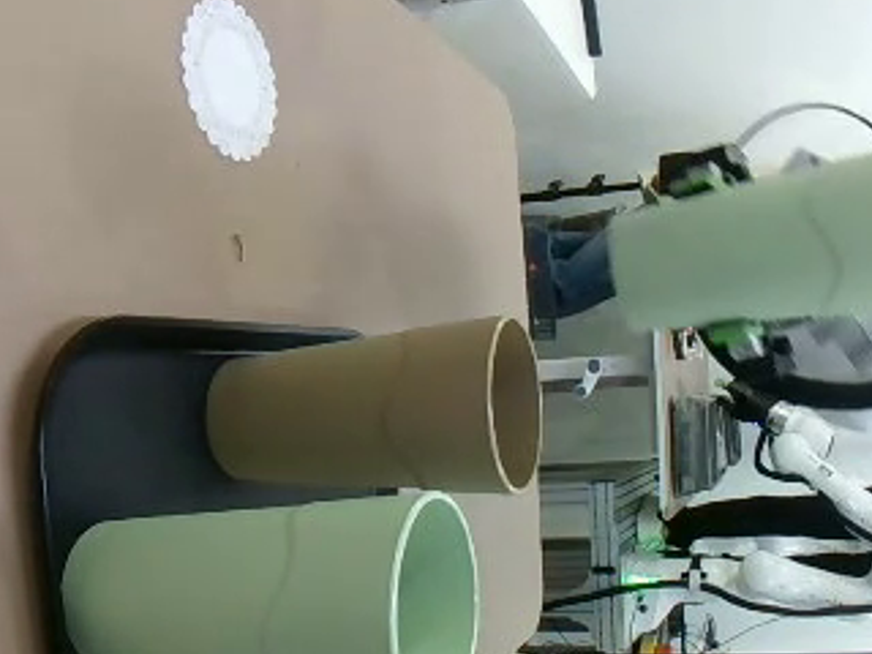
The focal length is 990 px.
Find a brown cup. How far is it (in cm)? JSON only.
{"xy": [429, 404], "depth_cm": 42.4}
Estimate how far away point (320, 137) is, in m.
0.634
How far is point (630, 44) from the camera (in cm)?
280.1
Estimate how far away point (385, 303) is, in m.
0.750
